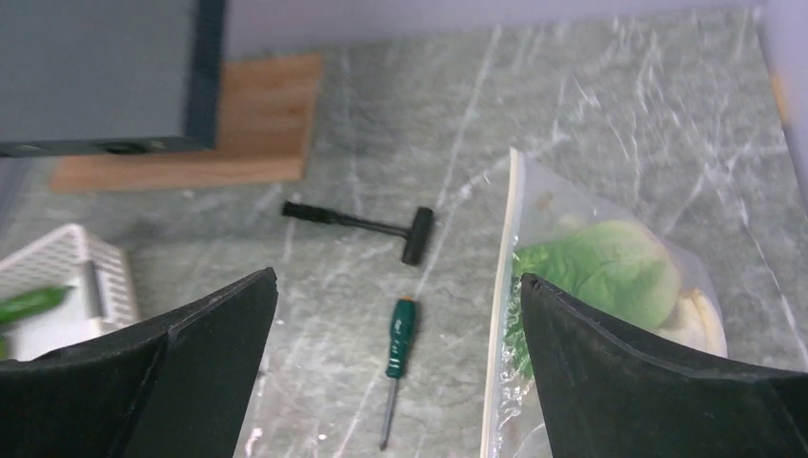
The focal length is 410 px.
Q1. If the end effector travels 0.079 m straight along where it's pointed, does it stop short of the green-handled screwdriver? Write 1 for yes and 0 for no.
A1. 1

